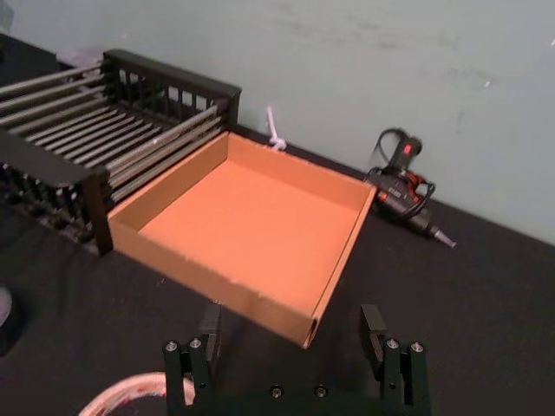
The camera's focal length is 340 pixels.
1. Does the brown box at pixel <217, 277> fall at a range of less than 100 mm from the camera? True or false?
false
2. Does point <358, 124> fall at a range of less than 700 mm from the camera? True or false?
true
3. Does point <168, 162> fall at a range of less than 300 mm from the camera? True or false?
false
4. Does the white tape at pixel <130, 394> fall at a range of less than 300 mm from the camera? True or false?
true
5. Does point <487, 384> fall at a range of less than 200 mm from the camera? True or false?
false
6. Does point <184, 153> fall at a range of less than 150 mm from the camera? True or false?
false
